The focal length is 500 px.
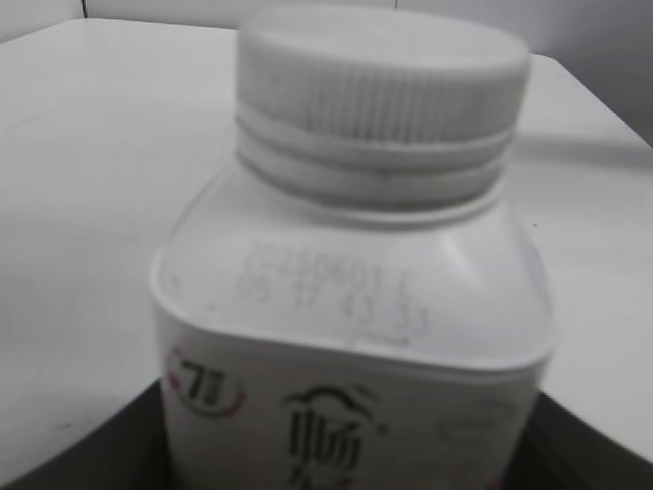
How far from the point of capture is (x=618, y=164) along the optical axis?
0.998 ft

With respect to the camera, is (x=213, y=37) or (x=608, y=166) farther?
(x=213, y=37)

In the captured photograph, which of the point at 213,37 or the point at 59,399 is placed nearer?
the point at 59,399

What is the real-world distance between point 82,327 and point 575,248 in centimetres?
19.7

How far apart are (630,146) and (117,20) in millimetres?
457

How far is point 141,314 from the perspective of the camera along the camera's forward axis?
17.2 cm

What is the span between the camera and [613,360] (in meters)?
0.17

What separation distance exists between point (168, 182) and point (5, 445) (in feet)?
0.47

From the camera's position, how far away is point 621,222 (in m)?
0.25

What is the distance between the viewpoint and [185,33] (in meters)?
0.47

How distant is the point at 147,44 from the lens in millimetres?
430

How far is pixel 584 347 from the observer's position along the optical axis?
170 mm

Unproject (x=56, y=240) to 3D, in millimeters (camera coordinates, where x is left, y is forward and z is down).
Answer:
(109, 201, 4)

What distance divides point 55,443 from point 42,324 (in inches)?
1.92

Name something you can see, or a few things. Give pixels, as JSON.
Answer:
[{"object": "bottle", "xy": [347, 338]}]

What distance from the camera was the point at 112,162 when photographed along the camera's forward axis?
25.9cm

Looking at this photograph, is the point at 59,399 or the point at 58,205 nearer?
the point at 59,399

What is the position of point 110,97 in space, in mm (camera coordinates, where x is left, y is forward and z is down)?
(143, 330, -87)
